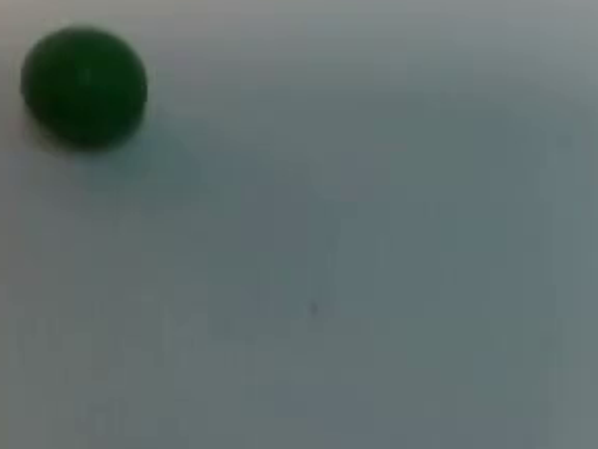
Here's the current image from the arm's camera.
Find the distance between the ball located at (86, 88) and the camera. Report lengths in cm. Digits only. Answer: 44.6
Does the ball located at (86, 88) fit in 8.1 centimeters of space side to side? Answer: Yes
